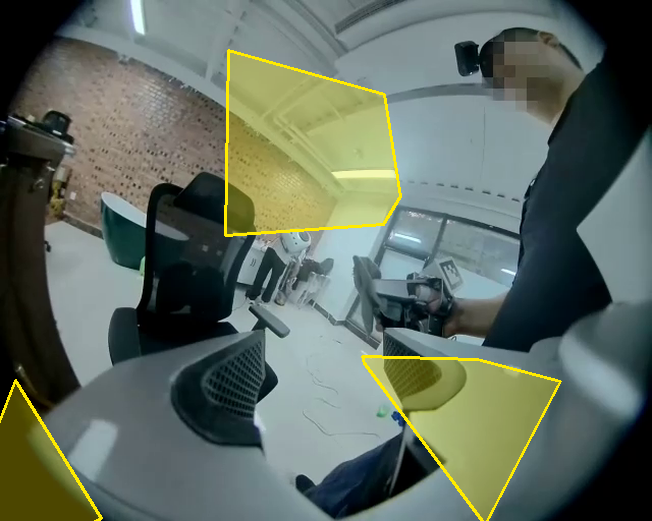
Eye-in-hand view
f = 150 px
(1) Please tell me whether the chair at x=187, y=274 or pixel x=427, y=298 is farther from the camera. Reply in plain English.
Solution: In terms of distance to the camera, between the chair at x=187, y=274 and pixel x=427, y=298 the larger belongs to the chair at x=187, y=274.
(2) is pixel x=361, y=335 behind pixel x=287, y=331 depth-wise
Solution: Yes.
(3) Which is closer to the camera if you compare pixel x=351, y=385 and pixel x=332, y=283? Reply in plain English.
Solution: Between pixel x=351, y=385 and pixel x=332, y=283, the one that comes first in depth is pixel x=351, y=385.
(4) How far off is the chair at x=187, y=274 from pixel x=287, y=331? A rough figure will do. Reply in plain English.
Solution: Going straight from pixel x=287, y=331 to the chair at x=187, y=274 covers 50cm.
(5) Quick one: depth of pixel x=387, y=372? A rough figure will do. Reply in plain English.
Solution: Along the camera's viewing axis, pixel x=387, y=372 is 8cm out.
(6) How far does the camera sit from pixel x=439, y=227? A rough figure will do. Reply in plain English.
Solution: The depth of pixel x=439, y=227 is 234cm.
